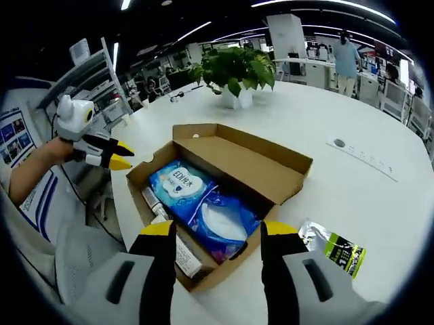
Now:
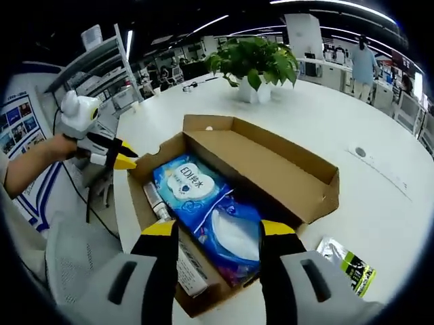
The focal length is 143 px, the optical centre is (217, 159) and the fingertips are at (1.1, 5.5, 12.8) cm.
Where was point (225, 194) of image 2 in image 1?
[212, 189]
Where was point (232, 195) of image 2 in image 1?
[218, 190]
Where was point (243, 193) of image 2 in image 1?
[226, 187]
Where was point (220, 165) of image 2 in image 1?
[207, 167]
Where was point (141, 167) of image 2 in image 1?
[138, 174]
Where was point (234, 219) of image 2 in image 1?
[221, 209]
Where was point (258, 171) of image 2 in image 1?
[240, 169]
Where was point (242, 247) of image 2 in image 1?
[228, 231]
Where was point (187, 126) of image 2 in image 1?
[176, 135]
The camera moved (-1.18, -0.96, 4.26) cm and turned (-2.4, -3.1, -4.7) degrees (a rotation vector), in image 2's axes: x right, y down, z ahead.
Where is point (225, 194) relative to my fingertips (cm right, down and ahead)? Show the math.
In image 1: (212, 189)
Lens distortion: small
Without the rotation = (212, 189) rotated by (2.4, 3.1, 4.7) degrees = (218, 183)
Parallax in y = 183 − 194 = -11 px
Pixels from centre = 183 − 159 = 24 px
Depth = (focal length × move down − pixels from centre × move ahead) ÷ parallax = (143 × (-0.96) − 24 × 4.26) ÷ (-11) = (-137.28 − 102.24) ÷ (-11) = -239.52 ÷ (-11) = 21.8 cm
Right of the camera = (x − centre x) × depth ÷ focal length = (225 − 217) × 21.8 ÷ 143 = 1.2 cm
Down from the camera = (y − centre y) × depth ÷ focal length = (194 − 159) × 21.8 ÷ 143 = 5.3 cm
Offset = (right, down, depth) − fingertips = (1.2, 5.3, 21.8) − (1.1, 5.5, 12.8) = (0.1, -0.2, 9.0) cm
Is that point where the fingertips would close? no
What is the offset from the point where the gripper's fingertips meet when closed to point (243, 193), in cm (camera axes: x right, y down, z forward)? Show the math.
In image 1: (226, 187)
Lens distortion: small
Without the rotation = (226, 187) rotated by (2.4, 3.1, 4.7) degrees = (232, 182)
Parallax in x = 232 − 243 = -11 px
Pixels from centre = 232 − 217 = 15 px
Depth = (focal length × move right − pixels from centre × move ahead) ÷ parallax = (143 × (-1.18) − 15 × 4.26) ÷ (-11) = (-168.74 − 63.9) ÷ (-11) = -232.64 ÷ (-11) = 21.1 cm
Right of the camera = (x − centre x) × depth ÷ focal length = (243 − 217) × 21.1 ÷ 143 = 3.8 cm
Down from the camera = (y − centre y) × depth ÷ focal length = (193 − 159) × 21.1 ÷ 143 = 5.0 cm
Offset = (right, down, depth) − fingertips = (3.8, 5.0, 21.1) − (1.1, 5.5, 12.8) = (2.7, -0.5, 8.3) cm
Is that point where the fingertips would close? no
